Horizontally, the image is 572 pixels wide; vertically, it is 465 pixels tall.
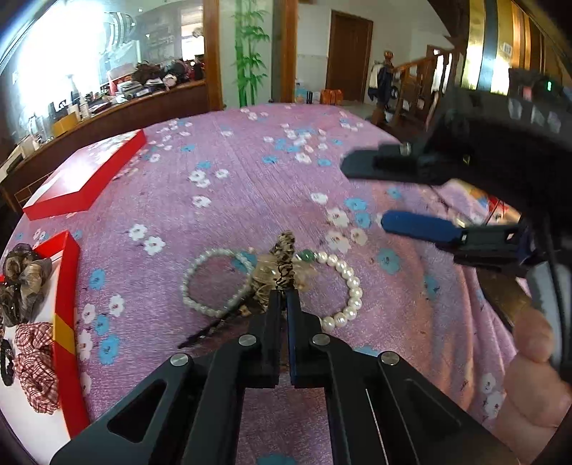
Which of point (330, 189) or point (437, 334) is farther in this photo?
point (330, 189)

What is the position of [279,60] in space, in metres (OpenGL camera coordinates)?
(-0.016, 0.614, -0.571)

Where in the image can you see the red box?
(65, 285)

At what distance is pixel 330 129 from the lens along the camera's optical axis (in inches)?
15.98

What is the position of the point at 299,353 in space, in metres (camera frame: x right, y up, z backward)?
(0.006, -0.042, -0.074)

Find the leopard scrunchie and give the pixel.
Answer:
[285, 262]

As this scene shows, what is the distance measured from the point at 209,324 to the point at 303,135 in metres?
0.354

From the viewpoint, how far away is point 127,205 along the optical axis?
228mm

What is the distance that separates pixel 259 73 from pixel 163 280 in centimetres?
84.0

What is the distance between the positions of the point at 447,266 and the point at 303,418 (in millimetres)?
186

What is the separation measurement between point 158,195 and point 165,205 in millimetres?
28

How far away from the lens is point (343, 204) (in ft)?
0.768

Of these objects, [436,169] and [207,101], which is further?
[207,101]

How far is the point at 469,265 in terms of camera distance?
11.8 cm

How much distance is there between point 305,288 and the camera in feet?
0.533

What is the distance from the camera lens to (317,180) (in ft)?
0.873

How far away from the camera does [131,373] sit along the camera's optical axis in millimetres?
105

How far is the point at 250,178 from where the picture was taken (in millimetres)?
264

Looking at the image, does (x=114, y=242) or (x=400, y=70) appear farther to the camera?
(x=400, y=70)

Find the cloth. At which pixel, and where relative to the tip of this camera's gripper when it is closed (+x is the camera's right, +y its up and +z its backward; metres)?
(250, 178), offset (-0.041, 0.110, -0.134)
